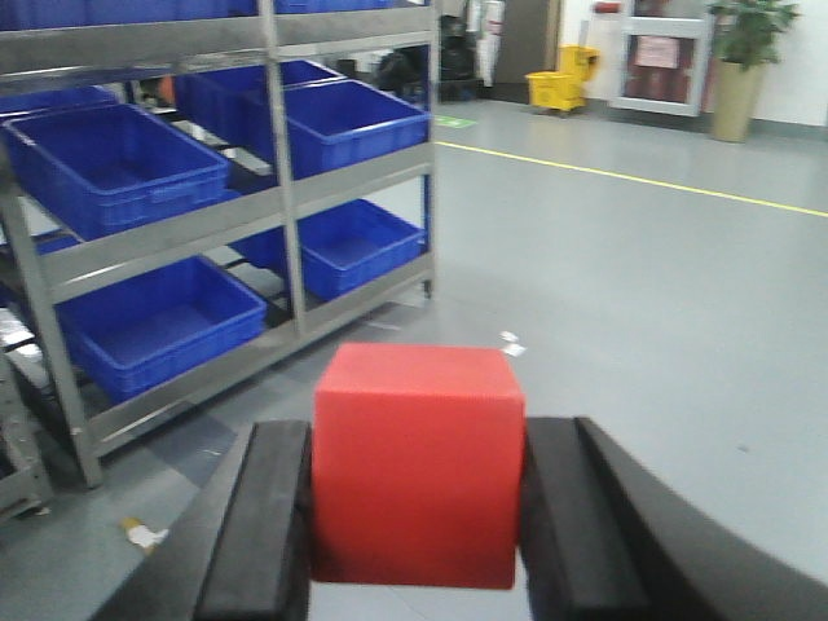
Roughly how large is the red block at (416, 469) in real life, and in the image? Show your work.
Real size ≈ 3.9 cm
Edge pixels: (412, 584), (422, 347)
Size in the image = √((422 − 412)² + (584 − 347)²) = 237 px
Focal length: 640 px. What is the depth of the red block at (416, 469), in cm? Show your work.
Distance from the camera = focal length × real size ÷ size in the image = 640 × 3.9 ÷ 237 = 10.5 cm
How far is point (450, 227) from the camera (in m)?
3.044
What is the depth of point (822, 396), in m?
1.808
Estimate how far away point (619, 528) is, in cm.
8.6
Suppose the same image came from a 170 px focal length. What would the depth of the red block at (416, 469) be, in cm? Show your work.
Distance from the camera = focal length × real size ÷ size in the image = 170 × 3.9 ÷ 237 = 2.8 cm
